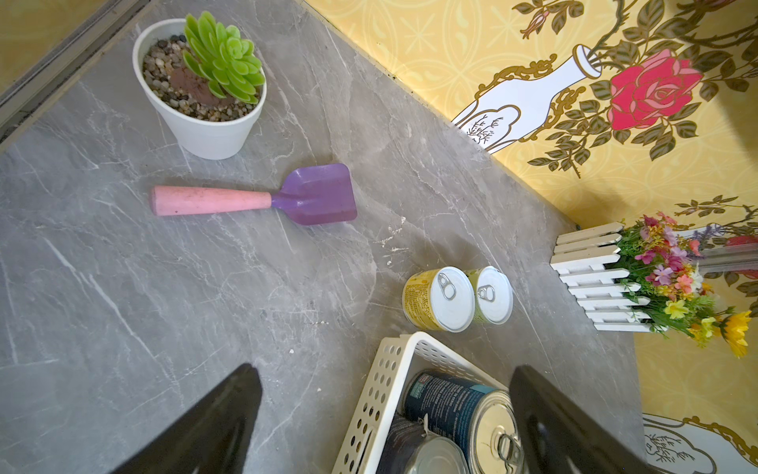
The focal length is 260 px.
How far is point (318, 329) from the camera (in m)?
0.30
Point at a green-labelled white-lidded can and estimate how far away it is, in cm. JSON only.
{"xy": [493, 290], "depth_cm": 37.6}
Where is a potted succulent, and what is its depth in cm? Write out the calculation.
Position in the image: (198, 71)
Opposite edges: (159, 112), (254, 47)
Apparent size = √((254 - 159)² + (112 - 47)²) = 115 px
Actual size ≈ 8.9 cm
Depth = focal length · actual size / apparent size = 260 · 8.9 / 115 = 20.1 cm
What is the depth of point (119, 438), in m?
0.21
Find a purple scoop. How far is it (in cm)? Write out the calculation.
Position in the image: (314, 198)
Opposite edges: (271, 200), (352, 190)
Apparent size = √((352 - 271)² + (200 - 190)²) = 82 px
Actual size ≈ 9.7 cm
Depth = focal length · actual size / apparent size = 260 · 9.7 / 82 = 30.8 cm
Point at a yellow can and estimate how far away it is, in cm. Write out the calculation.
Position in the image: (438, 292)
Opposite edges: (402, 299), (474, 299)
Apparent size = 474 - 402 = 72 px
Actual size ≈ 9.5 cm
Depth = focal length · actual size / apparent size = 260 · 9.5 / 72 = 34.3 cm
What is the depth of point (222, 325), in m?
0.26
